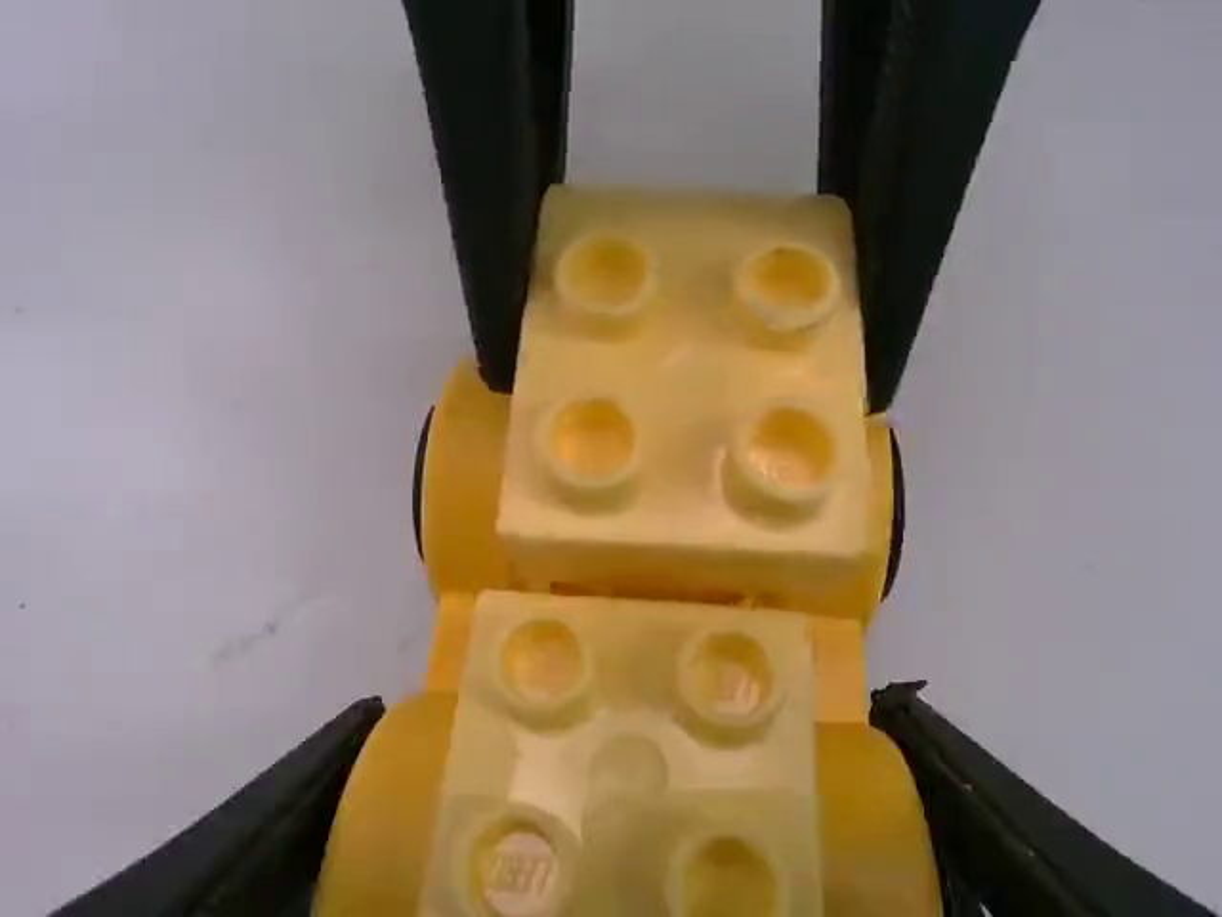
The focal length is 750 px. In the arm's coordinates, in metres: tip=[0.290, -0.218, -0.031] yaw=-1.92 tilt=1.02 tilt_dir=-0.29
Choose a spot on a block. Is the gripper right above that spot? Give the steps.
Block: pixel (684, 449)
Going straight down, the gripper lands at: (631, 736)
Offset right in the picture ≈ 0.008 m
Offset up in the picture ≈ 0.016 m
Picture right, in the arm's axes = (cos(yaw), sin(yaw)) = (cos(-1.92), sin(-1.92)) = (-0.342, -0.940)
Picture up, in the arm's axes = (-sin(yaw), cos(yaw)) = (0.940, -0.342)
Move = offset right × picture right + offset up × picture up = 0.008 × (-0.342, -0.940) + 0.016 × (0.940, -0.342) = (0.012, -0.013) m
New position = tip + move = (0.290, -0.218) + (0.012, -0.013) = (0.302, -0.231) m
Length of the move = √(0.012² + (-0.013)²) = 0.018 m
Lined up (within 0.02 m)? 0.018 < 0.02, so yes
